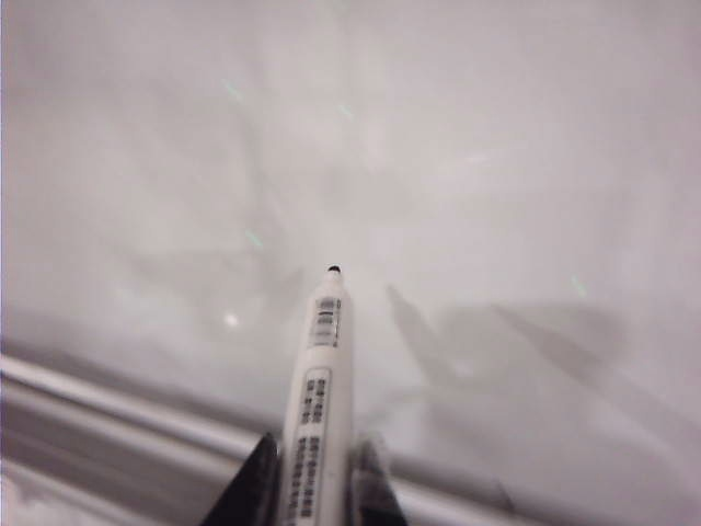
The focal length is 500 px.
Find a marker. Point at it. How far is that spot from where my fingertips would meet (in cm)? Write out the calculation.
Where the fingertips would meet: at (310, 455), depth: about 9.6 cm
Marker: at (319, 382), depth: about 10.9 cm
Forward = object depth - fingertip depth = 10.9 - 9.6 = 1.3 cm
Right of the fingertips: about 0.1 cm
Down from the fingertips: about -1.0 cm
Distance = sqrt(forward^2 + right^2 + down^2) = sqrt(1.3^2 + 0.1^2 + (-1.0)^2) = 1.6 cm
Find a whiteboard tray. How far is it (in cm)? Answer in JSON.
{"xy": [99, 399], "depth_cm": 37.8}
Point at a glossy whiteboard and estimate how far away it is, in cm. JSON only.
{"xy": [460, 143], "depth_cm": 21.2}
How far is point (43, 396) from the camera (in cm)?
40.0
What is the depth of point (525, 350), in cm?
24.1
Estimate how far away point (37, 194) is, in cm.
32.1
